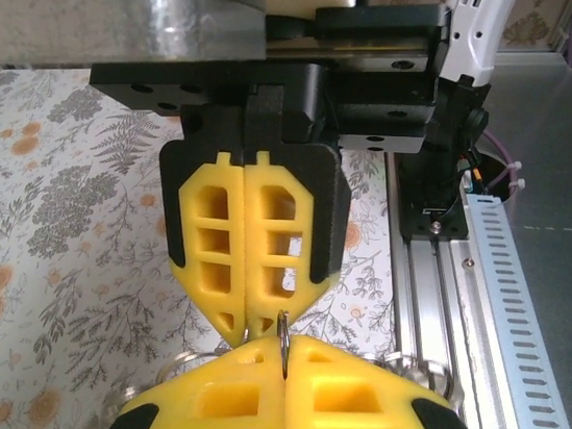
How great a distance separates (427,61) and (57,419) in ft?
1.345

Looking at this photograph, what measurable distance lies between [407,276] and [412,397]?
1.257 ft

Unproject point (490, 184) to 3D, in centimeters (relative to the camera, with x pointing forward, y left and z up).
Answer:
(50.1, -25.0, 3.7)

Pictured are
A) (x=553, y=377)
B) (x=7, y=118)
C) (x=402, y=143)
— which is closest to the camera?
(x=402, y=143)

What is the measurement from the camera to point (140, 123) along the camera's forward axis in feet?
2.027

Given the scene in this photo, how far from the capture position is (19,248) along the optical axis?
1.568 feet

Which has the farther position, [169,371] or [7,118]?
[7,118]

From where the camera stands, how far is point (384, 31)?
104 millimetres

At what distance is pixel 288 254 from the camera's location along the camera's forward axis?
0.409 feet

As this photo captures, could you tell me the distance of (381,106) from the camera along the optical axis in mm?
125

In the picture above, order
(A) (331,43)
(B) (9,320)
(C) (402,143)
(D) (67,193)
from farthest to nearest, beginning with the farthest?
1. (D) (67,193)
2. (B) (9,320)
3. (C) (402,143)
4. (A) (331,43)

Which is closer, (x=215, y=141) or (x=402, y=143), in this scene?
(x=215, y=141)

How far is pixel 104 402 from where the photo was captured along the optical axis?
0.362m

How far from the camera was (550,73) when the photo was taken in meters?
0.632

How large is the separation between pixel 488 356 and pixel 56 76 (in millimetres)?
798

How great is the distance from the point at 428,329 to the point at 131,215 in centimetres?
36.3

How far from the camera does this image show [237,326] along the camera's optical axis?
0.126 metres

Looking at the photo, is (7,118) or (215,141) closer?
(215,141)

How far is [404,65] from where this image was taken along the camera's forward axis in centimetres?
11.1

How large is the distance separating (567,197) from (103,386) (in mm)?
539

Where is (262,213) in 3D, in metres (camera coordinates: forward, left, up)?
(0.114, 0.007, 0.000)

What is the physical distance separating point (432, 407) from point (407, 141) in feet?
0.328

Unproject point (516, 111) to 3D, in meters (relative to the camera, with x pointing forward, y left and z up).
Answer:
(0.580, -0.329, 0.147)
